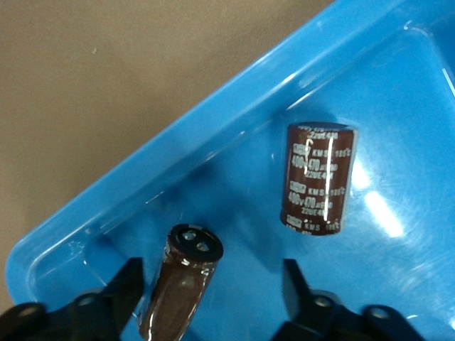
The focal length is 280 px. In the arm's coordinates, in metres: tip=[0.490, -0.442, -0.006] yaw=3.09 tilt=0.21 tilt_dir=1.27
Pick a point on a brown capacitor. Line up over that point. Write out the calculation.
Brown capacitor: pixel (181, 288)
Going straight down, the gripper lands at: (212, 277)
Offset right in the picture ~ -0.011 m
Offset up in the picture ~ 0.016 m (as if seen from straight overhead; perspective puts the point's pixel below the landing spot)
Picture right, in the arm's axes = (cos(yaw), sin(yaw)) = (cos(3.09), sin(3.09)) = (-0.999, 0.052)
Picture up, in the arm's axes = (-sin(yaw), cos(yaw)) = (-0.052, -0.999)
Move = offset right * picture right + offset up * picture up = -0.011 * (-0.999, 0.052) + 0.016 * (-0.052, -0.999) = (0.010, -0.017) m
Target = tip + move = (0.490, -0.442) + (0.010, -0.017) = (0.500, -0.459) m
Distance to move = sqrt(0.010**2 + (-0.017)**2) = 0.01972 m
Lined up before the move (within 0.02 m)? 0.01972 < 0.02, so yes
